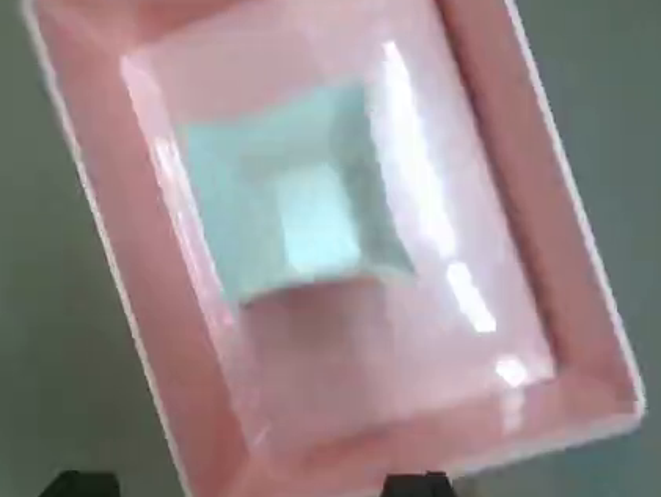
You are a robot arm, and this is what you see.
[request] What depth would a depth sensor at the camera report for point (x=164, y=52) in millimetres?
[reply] Roughly 424 millimetres.
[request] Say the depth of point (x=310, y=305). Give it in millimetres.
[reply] Roughly 412 millimetres.
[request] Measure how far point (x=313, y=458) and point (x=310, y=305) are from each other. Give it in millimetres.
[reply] Roughly 101 millimetres.
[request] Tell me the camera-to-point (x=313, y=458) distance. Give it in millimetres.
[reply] Roughly 386 millimetres.
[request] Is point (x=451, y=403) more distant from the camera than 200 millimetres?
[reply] Yep.
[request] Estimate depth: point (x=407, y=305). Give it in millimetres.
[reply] Roughly 407 millimetres.
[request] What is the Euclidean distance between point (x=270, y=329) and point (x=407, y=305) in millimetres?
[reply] Roughly 94 millimetres.
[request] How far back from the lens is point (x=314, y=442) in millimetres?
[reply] Roughly 410 millimetres.
